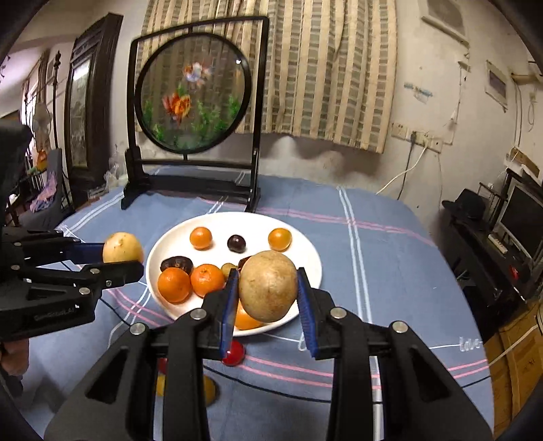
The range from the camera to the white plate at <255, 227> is 15 inches.
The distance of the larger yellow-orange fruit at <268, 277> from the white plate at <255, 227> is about 11 inches.
